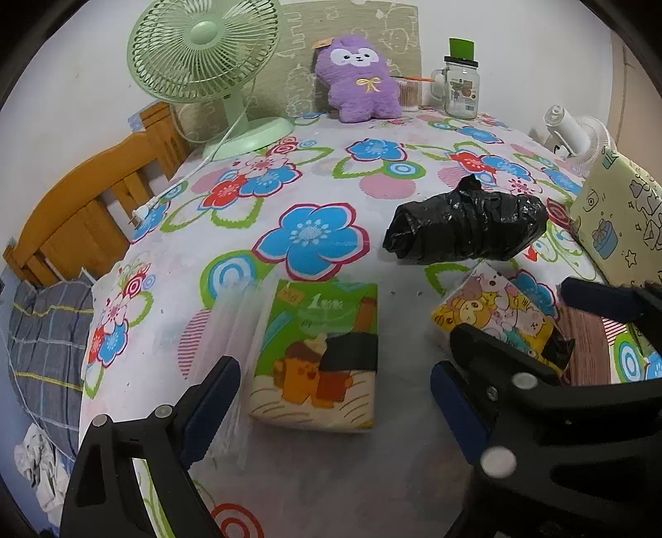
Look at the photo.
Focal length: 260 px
Operator: what is distance of point column 177, row 379 to the camera
Give it in inches. Answer in JSON.
Robot: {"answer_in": 5.0}
Operator: Please tell me the depth of point column 275, row 100 as seen from the camera. Give it in inches. Answer in JSON.
Robot: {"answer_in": 16.9}
Operator: Tell me the distance between the camera and point column 406, row 438. Give it in inches. Answer in JSON.
Robot: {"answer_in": 3.9}
Operator: Ranking point column 340, row 160 and point column 152, row 238 by distance from the camera, which comes out farther? Answer in JSON.
Robot: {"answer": "point column 340, row 160"}
Operator: depth check: point column 404, row 316 beyond point column 391, row 141? Answer in JSON.
Robot: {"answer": false}
Operator: Say how far point column 391, row 141 is from point column 275, row 100. Give it in inches. Answer in JSON.
Robot: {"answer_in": 12.4}
Operator: Not the pixel distance, the real one: how far is point column 406, row 438 from point column 404, row 316? Give it in inches. Answer in JSON.
Robot: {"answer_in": 2.6}
Operator: How far is it from point column 340, row 160 over to point column 152, row 238? Give it in inches. Answer in JSON.
Robot: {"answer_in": 9.3}
